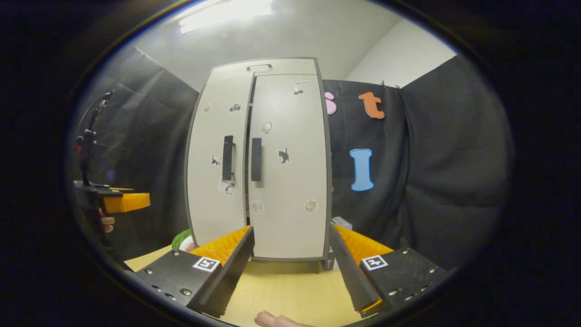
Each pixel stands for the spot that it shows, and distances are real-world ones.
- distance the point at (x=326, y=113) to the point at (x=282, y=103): 6.3 inches
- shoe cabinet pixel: (x=258, y=168)
